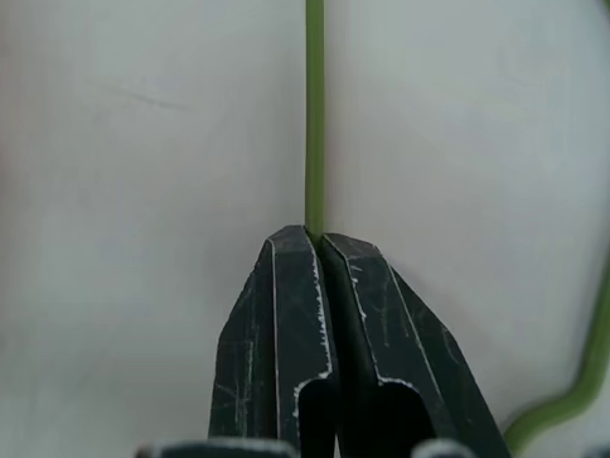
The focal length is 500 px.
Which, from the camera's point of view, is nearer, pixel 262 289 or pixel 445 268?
pixel 262 289

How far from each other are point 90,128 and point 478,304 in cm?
9.5

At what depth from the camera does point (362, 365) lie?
6.3 centimetres

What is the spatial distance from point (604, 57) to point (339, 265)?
8.9cm

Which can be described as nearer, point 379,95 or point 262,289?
point 262,289

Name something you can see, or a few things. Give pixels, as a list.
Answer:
- wire hanger (314, 66)

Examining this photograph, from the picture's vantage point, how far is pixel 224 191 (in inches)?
4.38

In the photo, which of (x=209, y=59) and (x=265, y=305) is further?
(x=209, y=59)

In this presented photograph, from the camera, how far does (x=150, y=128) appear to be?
0.11 metres

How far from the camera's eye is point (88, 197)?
0.365 ft

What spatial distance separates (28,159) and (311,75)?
0.226 ft

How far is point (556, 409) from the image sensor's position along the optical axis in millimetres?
100

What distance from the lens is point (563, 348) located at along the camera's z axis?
0.10 metres

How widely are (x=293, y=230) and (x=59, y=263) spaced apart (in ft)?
0.19

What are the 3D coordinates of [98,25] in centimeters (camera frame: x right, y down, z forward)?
(-5.0, -4.9, 11.7)

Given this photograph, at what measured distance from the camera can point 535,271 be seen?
0.11 m

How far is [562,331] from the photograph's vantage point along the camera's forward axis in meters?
0.11

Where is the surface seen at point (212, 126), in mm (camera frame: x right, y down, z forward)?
(-21, -24, 113)
